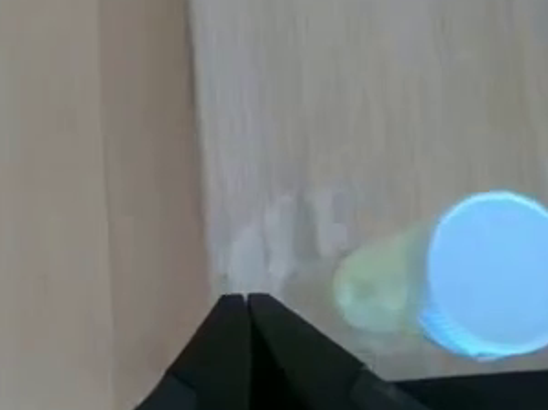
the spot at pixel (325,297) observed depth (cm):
15.7
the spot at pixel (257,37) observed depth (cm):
16.8
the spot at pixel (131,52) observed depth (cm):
31.5
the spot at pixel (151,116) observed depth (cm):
31.0
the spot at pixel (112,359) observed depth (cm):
28.3
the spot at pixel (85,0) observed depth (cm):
31.7
